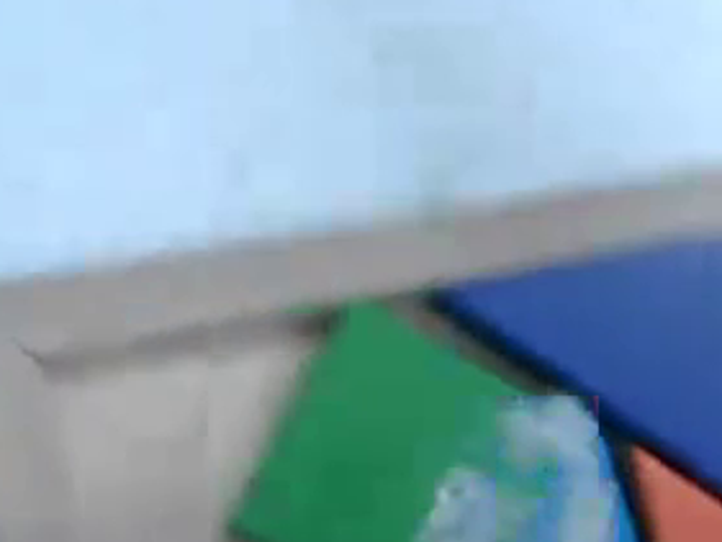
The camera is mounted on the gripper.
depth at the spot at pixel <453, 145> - 0.16 m
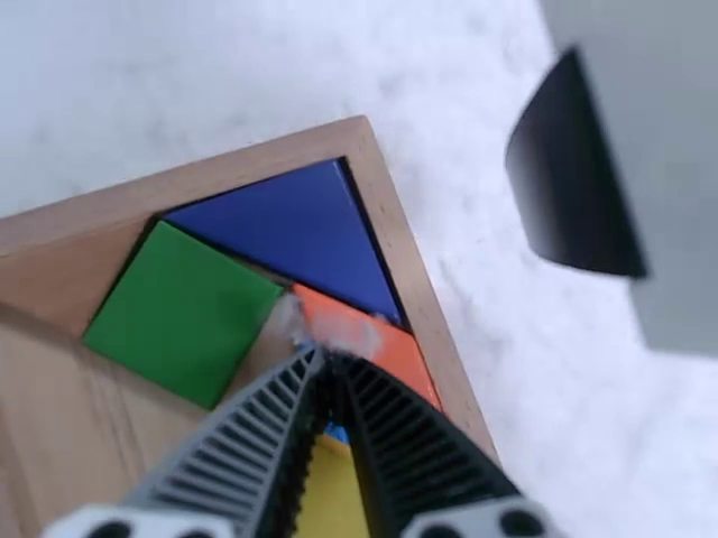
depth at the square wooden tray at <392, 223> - 0.13 m
